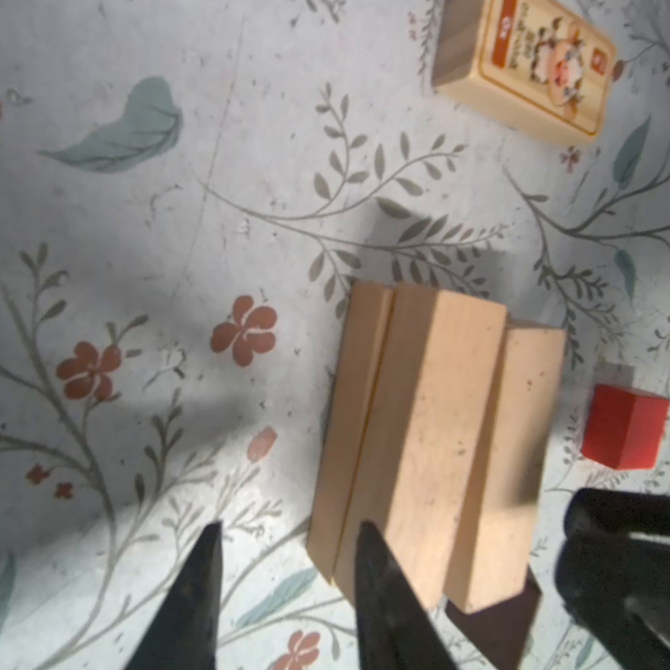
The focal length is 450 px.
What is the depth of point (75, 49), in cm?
8.7
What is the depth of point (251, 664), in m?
0.13
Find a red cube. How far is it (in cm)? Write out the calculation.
Pixel: (627, 414)
Edge pixels: (615, 468), (634, 389)
Apparent span = √((634 - 615)² + (468 - 389)²) = 81 px
Real span ≈ 3.0 cm
Distance = focal length × real span / apparent span = 450 × 3.0 / 81 = 16.7 cm
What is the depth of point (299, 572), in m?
0.13
